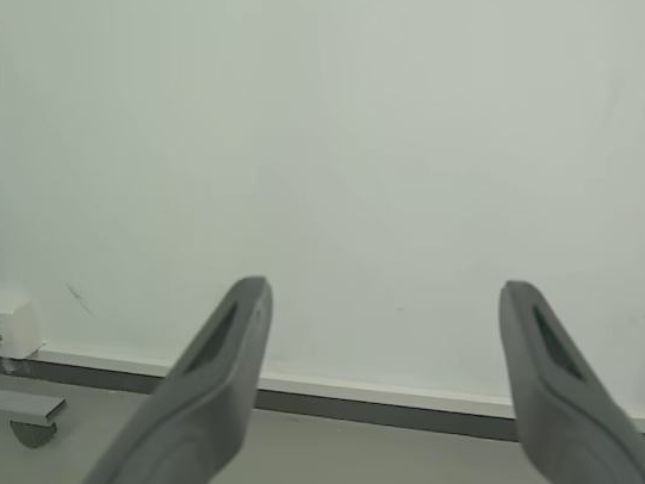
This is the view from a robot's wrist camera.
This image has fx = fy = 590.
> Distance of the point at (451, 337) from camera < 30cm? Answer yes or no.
No
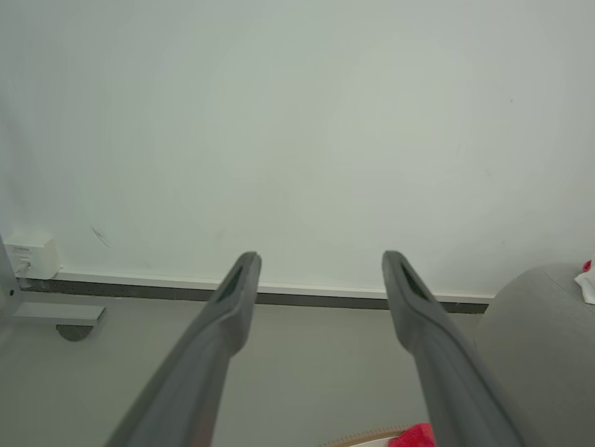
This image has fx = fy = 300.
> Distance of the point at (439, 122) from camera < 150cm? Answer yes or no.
Yes
